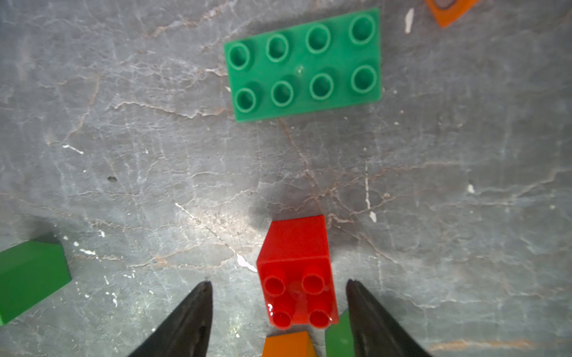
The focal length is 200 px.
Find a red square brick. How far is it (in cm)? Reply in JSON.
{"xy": [295, 247], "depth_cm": 9.4}
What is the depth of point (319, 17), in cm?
9.6
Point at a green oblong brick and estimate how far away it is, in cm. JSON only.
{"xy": [304, 64], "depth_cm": 8.3}
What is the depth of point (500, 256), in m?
0.11
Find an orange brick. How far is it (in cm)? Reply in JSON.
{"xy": [288, 344], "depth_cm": 13.4}
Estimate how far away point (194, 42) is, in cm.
10.6
